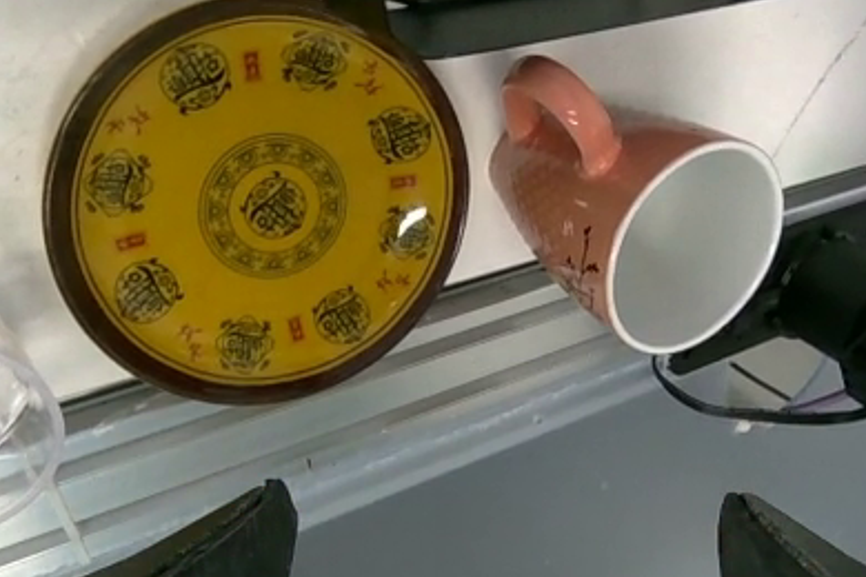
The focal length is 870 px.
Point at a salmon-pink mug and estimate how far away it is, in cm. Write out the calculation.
Position in the image: (698, 231)
Edge pixels: (492, 162), (762, 275)
Size in pixels = √((762 - 492)² + (275 - 162)²) = 293 px
Real size ≈ 11.8 cm
Depth = focal length · real size / size in pixels = 870 · 11.8 / 293 = 35.0 cm
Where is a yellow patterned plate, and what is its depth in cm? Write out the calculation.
Position in the image: (258, 187)
Edge pixels: (71, 106), (430, 296)
Size in pixels = √((430 - 71)² + (296 - 106)²) = 406 px
Real size ≈ 14.8 cm
Depth = focal length · real size / size in pixels = 870 · 14.8 / 406 = 31.7 cm
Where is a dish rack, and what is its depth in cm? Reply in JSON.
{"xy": [440, 18], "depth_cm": 27.9}
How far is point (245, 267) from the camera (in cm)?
32.5
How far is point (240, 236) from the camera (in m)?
0.318
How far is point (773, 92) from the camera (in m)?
0.437
